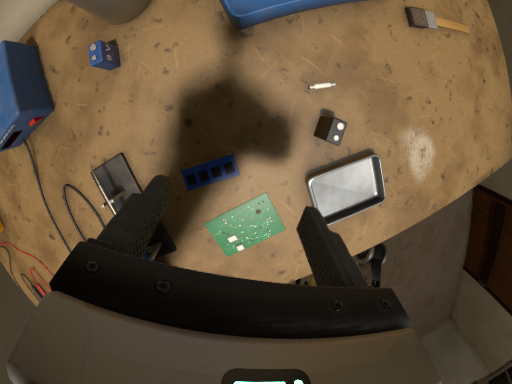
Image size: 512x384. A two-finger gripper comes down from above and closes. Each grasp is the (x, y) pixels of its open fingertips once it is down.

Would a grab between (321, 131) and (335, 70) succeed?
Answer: No

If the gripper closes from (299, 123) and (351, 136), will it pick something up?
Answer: Yes

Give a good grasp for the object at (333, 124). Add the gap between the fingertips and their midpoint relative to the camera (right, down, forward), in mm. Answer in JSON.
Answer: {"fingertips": [[304, 119], [348, 139]], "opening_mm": 58, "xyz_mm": [79, -69, 247]}

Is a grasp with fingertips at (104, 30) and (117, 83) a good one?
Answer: No

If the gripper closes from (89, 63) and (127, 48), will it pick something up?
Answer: Yes

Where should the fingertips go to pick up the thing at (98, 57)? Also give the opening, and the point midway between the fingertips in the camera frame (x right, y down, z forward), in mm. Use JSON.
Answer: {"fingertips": [[88, 62], [128, 49]], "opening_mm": 57, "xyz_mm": [-170, -155, 199]}

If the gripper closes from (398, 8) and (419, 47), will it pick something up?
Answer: No

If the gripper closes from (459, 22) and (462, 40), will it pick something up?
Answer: No

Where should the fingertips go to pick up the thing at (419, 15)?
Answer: [[437, 12], [443, 34]]

